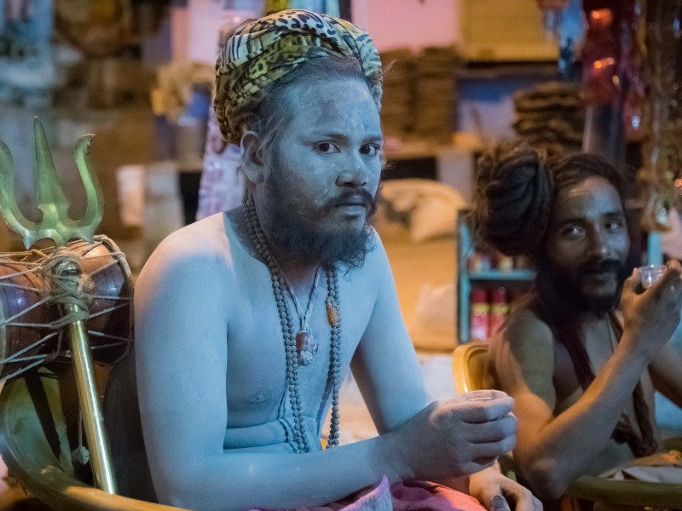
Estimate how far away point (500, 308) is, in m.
5.27
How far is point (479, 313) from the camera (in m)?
5.31
